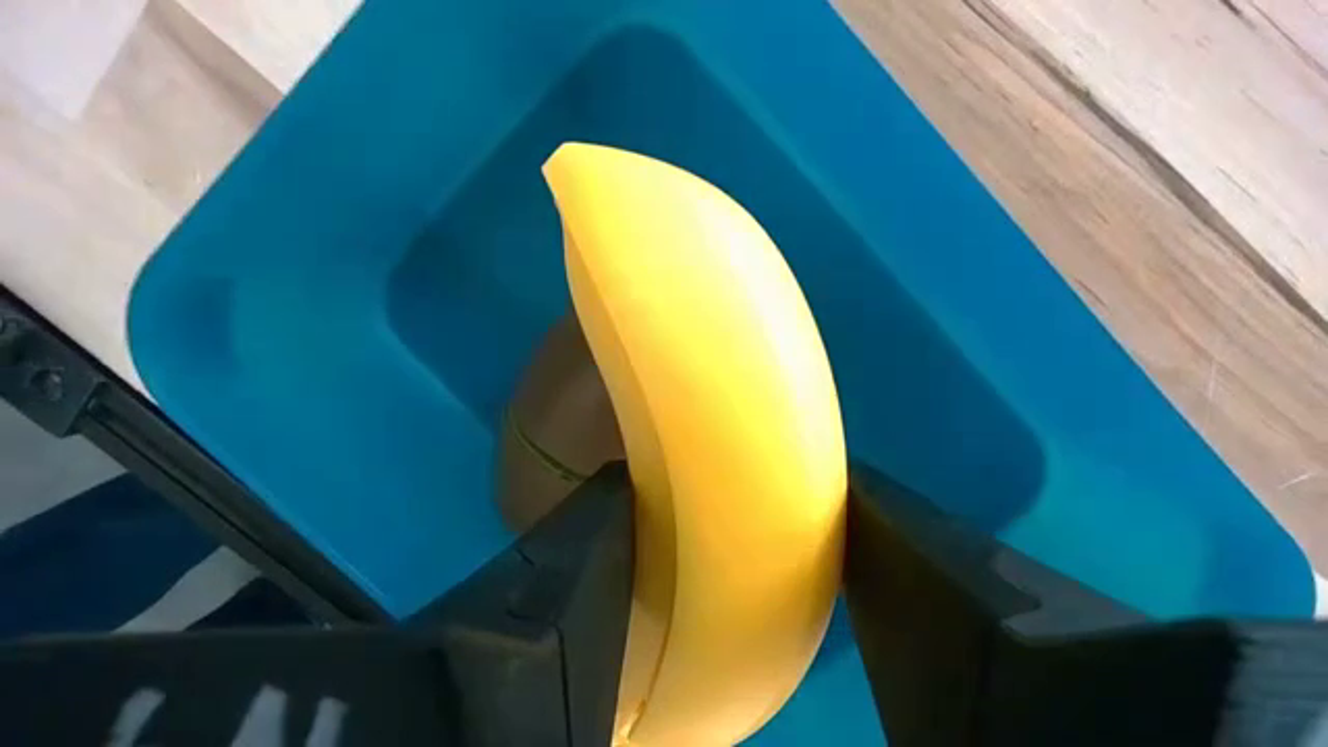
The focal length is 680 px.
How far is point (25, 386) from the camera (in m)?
0.186
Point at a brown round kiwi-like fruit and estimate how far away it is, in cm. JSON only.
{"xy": [561, 424], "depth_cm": 11.7}
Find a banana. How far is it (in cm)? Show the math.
Pixel: (694, 314)
Opposite edges: (624, 447), (838, 420)
Size in pixels = sqrt((838 - 624)**2 + (447 - 420)**2) = 216 px
Physical size ~ 2.9 cm
Distance from the camera = focal length * physical size / size in pixels = 680 * 2.9 / 216 = 9.1 cm
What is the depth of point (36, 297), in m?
0.186
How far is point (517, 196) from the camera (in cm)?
17.0
